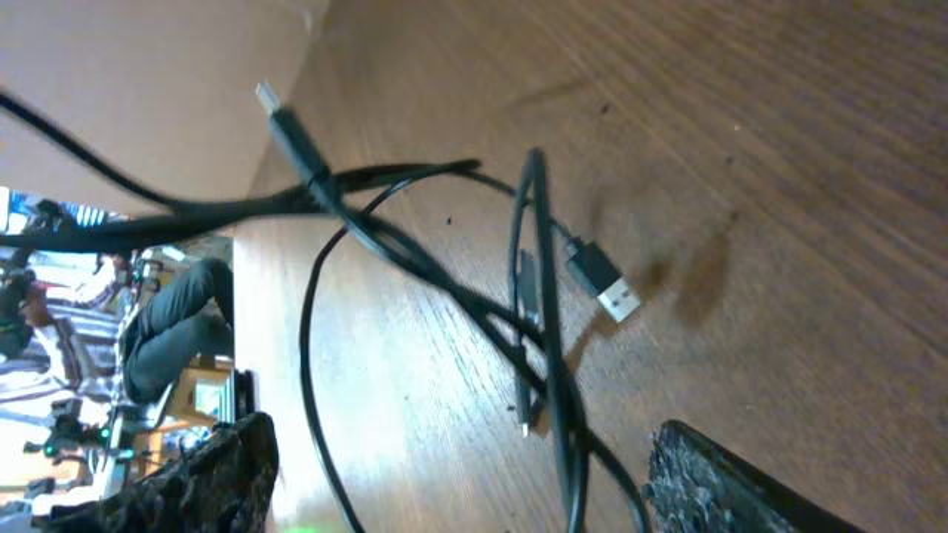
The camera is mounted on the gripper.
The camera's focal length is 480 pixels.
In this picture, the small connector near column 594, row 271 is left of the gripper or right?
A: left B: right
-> B
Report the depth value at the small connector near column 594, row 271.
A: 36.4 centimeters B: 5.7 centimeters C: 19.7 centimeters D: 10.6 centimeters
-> C
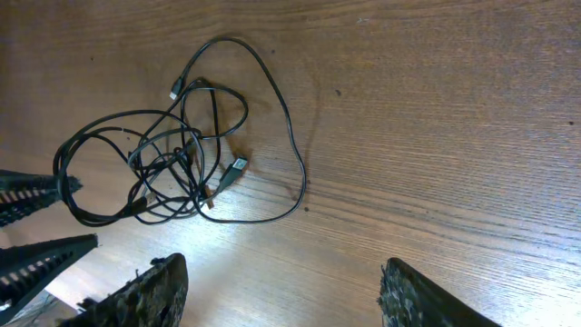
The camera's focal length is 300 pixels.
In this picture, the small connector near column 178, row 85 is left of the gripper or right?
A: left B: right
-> A
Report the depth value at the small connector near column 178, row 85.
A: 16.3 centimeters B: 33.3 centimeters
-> B
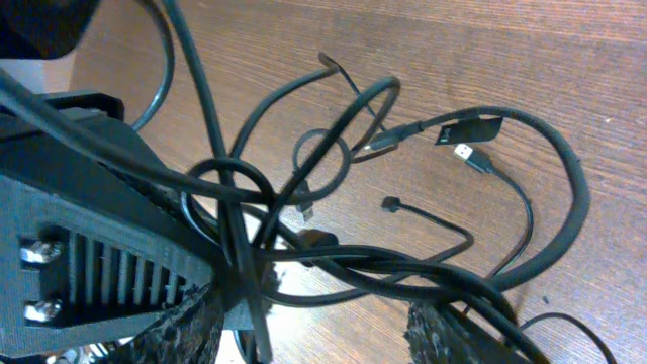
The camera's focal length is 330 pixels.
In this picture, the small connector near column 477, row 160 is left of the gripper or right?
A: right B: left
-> A
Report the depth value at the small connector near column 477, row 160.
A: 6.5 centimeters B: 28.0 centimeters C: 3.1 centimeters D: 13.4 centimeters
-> B
